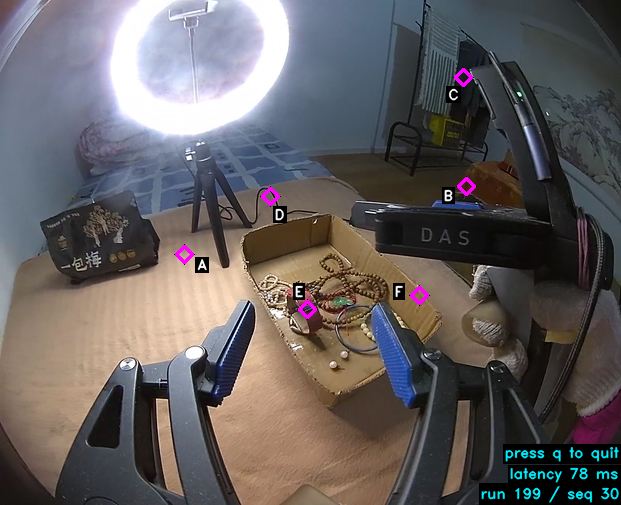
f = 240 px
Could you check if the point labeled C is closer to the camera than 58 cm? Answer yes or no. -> no
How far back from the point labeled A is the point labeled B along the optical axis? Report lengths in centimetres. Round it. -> 97 cm
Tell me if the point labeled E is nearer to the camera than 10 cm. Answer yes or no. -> no
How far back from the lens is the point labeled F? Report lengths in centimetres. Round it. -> 28 cm
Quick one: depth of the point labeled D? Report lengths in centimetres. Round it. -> 58 cm
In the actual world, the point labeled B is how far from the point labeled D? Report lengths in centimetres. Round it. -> 144 cm
